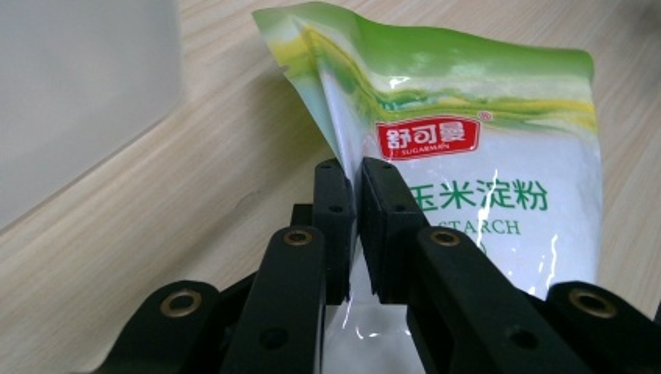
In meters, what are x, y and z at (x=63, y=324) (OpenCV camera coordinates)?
(-0.089, 0.046, 0.112)

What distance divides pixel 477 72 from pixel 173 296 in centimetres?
14.8

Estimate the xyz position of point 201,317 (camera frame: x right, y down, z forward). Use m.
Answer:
(-0.022, 0.022, 0.057)

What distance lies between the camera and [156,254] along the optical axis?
0.413ft

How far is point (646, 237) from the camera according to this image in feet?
0.602

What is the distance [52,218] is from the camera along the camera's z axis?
12.2 centimetres

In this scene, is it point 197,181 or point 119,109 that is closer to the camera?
point 119,109

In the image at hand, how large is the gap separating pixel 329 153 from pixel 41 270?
117 millimetres

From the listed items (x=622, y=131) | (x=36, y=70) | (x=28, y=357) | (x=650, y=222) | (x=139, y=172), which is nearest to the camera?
(x=36, y=70)

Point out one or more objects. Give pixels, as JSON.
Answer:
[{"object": "starch bag", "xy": [468, 179]}]

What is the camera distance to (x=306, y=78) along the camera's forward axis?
0.356ft

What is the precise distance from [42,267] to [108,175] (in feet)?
0.124

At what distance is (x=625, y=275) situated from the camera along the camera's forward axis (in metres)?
0.171

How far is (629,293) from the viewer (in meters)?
0.168

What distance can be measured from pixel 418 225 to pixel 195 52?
13.5 centimetres

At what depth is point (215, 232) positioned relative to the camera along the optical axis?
0.438ft

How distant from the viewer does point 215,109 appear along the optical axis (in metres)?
0.151

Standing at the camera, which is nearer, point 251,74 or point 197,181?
point 197,181
